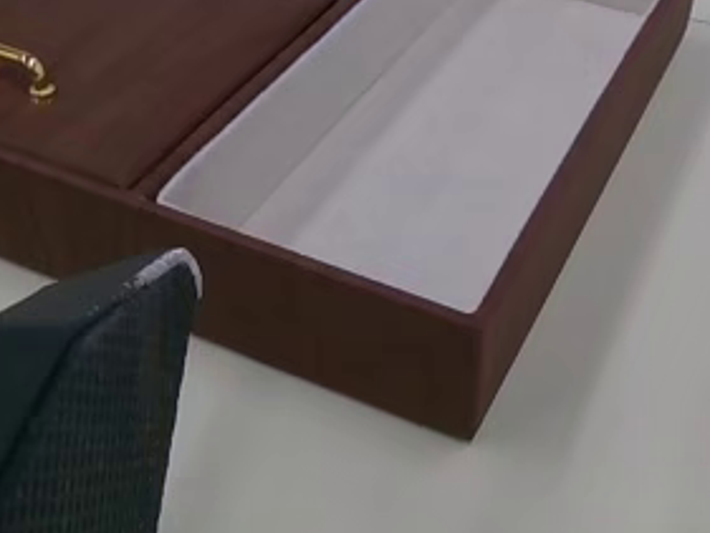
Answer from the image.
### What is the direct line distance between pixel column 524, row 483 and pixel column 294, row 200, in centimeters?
around 8.5 centimeters

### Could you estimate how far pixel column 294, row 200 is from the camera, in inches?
around 8.6 inches

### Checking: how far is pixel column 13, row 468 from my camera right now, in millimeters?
around 66 millimeters

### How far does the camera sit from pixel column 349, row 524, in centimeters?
around 15.9 centimeters

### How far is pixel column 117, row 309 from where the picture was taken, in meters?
around 0.084 meters

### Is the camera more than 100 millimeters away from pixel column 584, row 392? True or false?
true

